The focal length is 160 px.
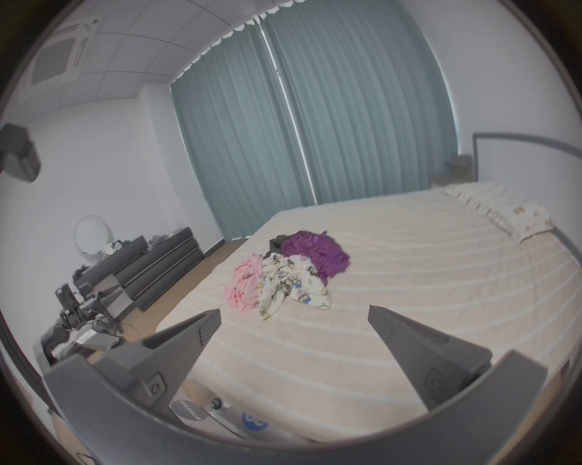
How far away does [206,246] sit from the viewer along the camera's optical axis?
7.423 feet

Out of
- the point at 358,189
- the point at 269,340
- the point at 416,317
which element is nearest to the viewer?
the point at 416,317

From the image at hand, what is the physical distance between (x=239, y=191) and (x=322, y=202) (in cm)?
111.8

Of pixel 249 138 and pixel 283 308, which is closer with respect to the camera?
pixel 283 308

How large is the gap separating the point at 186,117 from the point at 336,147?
2.193m

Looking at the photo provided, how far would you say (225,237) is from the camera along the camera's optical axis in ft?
8.340

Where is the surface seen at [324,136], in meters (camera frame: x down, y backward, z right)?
(-0.956, -1.393, 0.330)

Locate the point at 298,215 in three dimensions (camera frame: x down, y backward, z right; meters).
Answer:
(-0.157, -1.382, 0.069)

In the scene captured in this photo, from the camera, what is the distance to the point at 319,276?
1.774 feet

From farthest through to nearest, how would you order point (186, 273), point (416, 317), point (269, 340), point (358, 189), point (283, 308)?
1. point (186, 273)
2. point (358, 189)
3. point (283, 308)
4. point (269, 340)
5. point (416, 317)

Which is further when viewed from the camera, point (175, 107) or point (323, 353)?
point (175, 107)

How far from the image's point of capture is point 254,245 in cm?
106.0

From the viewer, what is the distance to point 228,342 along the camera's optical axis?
15.87 inches

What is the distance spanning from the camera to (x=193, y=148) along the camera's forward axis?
1.921 m

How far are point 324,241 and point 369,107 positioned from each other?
55.55 inches

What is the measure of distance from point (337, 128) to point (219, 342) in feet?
5.819

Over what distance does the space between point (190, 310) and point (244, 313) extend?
11.87 inches

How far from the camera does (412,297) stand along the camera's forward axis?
0.353 meters

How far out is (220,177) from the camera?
2027 millimetres

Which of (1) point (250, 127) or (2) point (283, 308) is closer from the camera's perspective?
(2) point (283, 308)

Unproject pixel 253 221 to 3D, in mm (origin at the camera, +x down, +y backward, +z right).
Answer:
(-159, -2224, -540)

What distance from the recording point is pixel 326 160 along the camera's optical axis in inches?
58.97

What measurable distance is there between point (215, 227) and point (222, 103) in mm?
1837
